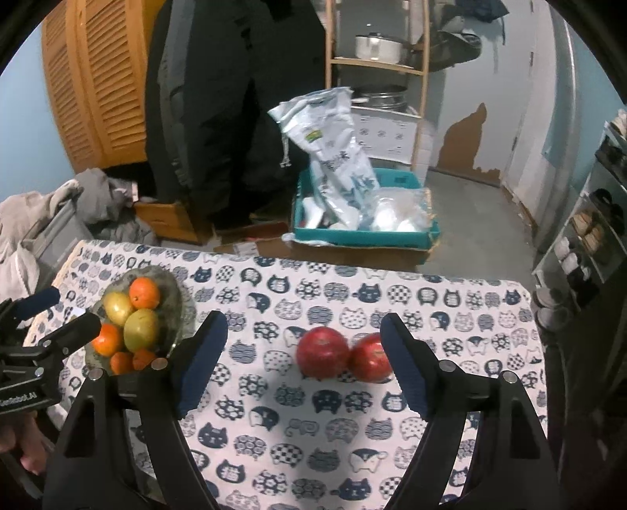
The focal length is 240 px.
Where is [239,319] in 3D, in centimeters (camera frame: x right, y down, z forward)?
(-9.7, 10.0, 34.9)

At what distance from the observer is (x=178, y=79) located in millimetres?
421

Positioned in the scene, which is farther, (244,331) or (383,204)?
(383,204)

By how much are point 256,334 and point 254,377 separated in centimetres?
6.7

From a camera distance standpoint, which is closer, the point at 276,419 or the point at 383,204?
the point at 276,419

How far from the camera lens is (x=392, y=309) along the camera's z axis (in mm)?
372

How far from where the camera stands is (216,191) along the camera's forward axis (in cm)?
61.4

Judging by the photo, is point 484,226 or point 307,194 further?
point 484,226

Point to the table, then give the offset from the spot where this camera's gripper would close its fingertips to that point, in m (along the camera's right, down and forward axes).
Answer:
[392, 432], offset (0.120, 0.204, 0.116)

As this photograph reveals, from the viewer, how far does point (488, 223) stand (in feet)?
3.606

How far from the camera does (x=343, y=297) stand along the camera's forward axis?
0.387 m

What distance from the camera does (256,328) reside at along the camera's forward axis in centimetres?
34.9

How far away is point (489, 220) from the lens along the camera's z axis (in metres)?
1.116

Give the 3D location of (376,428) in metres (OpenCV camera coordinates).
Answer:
(0.098, 0.234, 0.251)

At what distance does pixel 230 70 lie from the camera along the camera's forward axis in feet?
1.384

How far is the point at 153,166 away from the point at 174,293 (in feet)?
1.518

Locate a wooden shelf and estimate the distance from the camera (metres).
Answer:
(395, 66), 0.505 metres

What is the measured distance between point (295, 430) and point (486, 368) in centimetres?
31.7

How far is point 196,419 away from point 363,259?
1.588ft
